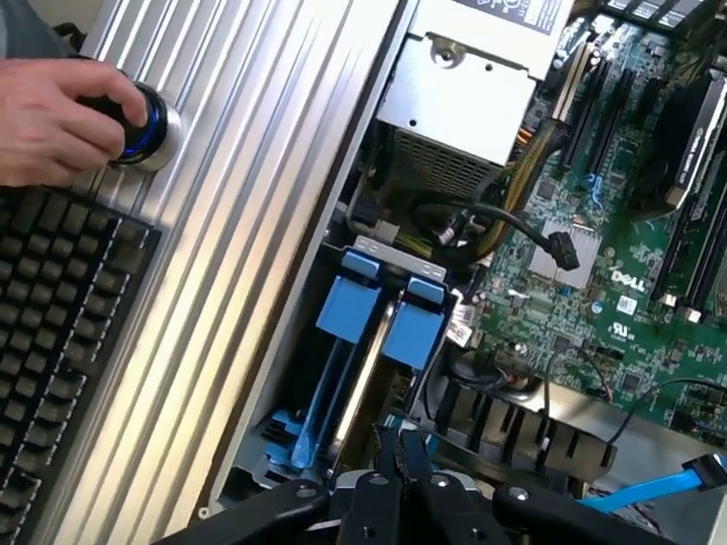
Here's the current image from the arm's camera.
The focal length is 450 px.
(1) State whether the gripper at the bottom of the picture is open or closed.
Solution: Closed
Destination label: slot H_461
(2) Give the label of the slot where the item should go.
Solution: H_461
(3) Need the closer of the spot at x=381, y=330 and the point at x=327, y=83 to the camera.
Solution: The spot at x=381, y=330
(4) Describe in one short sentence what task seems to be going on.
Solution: A robot gripper seems to be working on the inside of an open Dell computer.
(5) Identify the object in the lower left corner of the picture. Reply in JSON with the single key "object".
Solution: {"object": "keyboard"}
